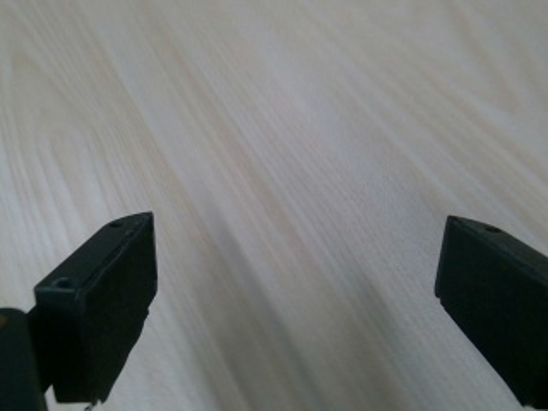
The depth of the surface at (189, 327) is 0.126 m.
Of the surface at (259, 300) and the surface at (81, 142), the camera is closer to the surface at (259, 300).
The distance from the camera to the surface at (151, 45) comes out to 0.166 m.
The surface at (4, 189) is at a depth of 0.145 m.
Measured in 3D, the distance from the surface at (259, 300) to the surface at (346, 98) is 0.087 m.
